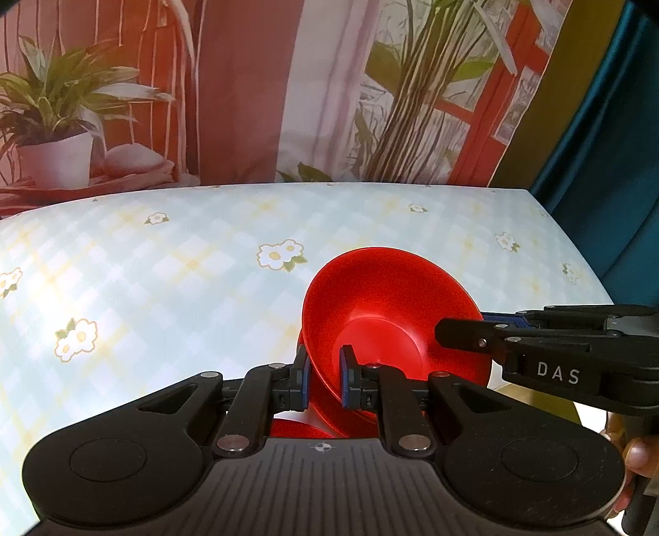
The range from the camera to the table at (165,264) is 9.4 inches.
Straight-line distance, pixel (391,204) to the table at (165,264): 10.0 inches.
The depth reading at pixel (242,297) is 9.2 inches.
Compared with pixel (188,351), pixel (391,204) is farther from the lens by 6.2 inches.
